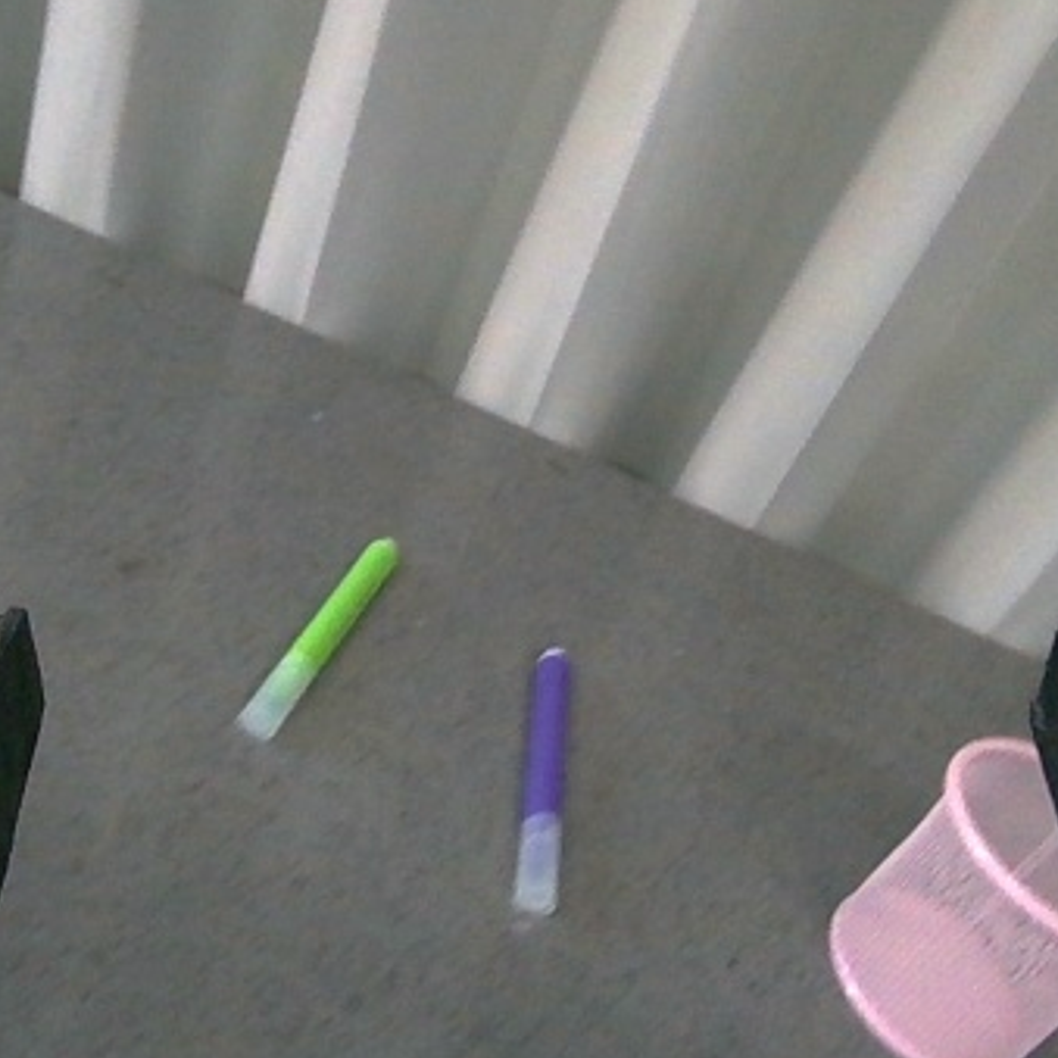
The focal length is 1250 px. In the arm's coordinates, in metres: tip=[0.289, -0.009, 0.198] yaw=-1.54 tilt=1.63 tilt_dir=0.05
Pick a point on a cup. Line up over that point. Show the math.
Cup: at (965, 919)
Where the gripper would land: below the picture
Error right in the picture ≈ 0.264 m
Error up in the picture ≈ 0.222 m
Picture right, in the arm's axes = (cos(yaw), sin(yaw)) = (cos(-1.54), sin(-1.54)) = (0.031, -1.000)
Picture up, in the arm's axes = (-sin(yaw), cos(yaw)) = (1.000, 0.031)
Move = error right · picture right + error up · picture up = 0.264 · (0.031, -1.000) + 0.222 · (1.000, 0.031) = (0.230, -0.257) m
New position = tip + move = (0.289, -0.009) + (0.230, -0.257) = (0.519, -0.266) m
Distance to move = √(0.230² + (-0.257)²) = 0.345 m
Lined up to begin with (within 0.02 m)? 0.345 ≥ 0.02, so no
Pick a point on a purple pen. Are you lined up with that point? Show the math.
Purple pen: at (541, 778)
Where the gripper would land: below the picture
Error right in the picture ≈ 0.136 m
Error up in the picture ≈ 0.304 m
Picture right, in the arm's axes = (cos(yaw), sin(yaw)) = (cos(-1.54), sin(-1.54)) = (0.031, -1.000)
Picture up, in the arm's axes = (-sin(yaw), cos(yaw)) = (1.000, 0.031)
Move = error right · picture right + error up · picture up = 0.136 · (0.031, -1.000) + 0.304 · (1.000, 0.031) = (0.308, -0.127) m
New position = tip + move = (0.289, -0.009) + (0.308, -0.127) = (0.597, -0.136) m
Distance to move = √(0.308² + (-0.127)²) = 0.333 m
Lined up (within 0.02 m)? 0.333 ≥ 0.02, so no
